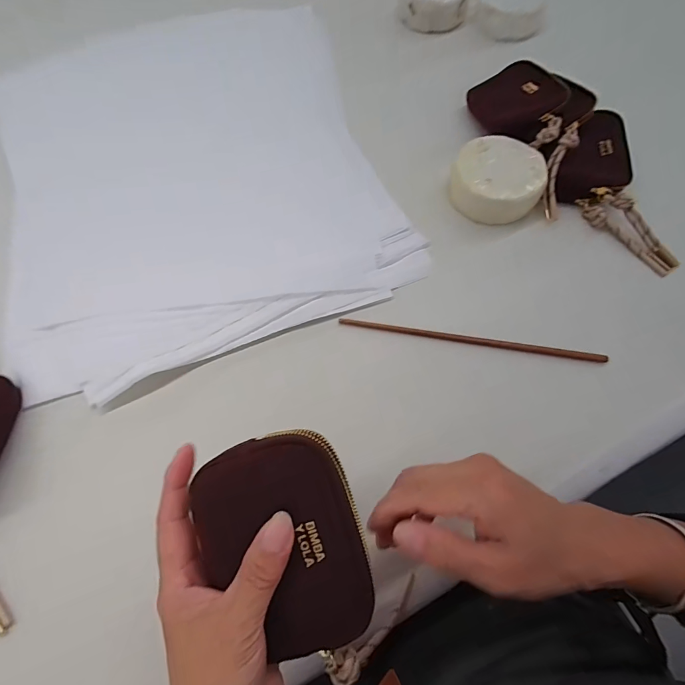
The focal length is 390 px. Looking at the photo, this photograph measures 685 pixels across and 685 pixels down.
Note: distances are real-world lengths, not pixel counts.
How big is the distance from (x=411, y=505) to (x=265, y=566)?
0.085 m

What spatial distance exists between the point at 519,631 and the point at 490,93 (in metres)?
0.562

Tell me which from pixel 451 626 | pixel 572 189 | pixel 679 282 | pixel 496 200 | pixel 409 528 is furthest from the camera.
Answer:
pixel 679 282

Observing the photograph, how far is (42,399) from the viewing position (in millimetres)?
344

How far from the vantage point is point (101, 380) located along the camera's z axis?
0.347 metres

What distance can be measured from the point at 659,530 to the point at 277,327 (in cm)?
31.9

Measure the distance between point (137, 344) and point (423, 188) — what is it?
1.117ft

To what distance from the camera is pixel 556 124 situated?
415 mm

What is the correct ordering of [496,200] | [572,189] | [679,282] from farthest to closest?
[679,282]
[572,189]
[496,200]

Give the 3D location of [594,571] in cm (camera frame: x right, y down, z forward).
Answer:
(13.8, 12.5, 21.3)

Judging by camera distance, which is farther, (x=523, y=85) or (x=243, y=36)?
(x=243, y=36)

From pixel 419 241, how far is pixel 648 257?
0.770 feet

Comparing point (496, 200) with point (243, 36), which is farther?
point (243, 36)

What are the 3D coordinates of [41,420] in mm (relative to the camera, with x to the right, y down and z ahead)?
(-265, 69, 344)

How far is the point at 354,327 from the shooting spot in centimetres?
37.7

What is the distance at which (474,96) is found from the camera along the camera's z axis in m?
0.490

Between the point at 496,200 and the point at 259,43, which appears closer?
the point at 496,200

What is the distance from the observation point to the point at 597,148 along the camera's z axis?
17.14 inches

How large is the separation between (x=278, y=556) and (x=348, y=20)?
27.83 inches

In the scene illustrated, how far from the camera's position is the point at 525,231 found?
0.435 m

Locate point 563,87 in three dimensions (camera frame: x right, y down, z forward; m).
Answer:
(0.246, -0.285, 0.435)

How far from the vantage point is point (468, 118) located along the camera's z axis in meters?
0.477

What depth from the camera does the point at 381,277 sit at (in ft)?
1.301
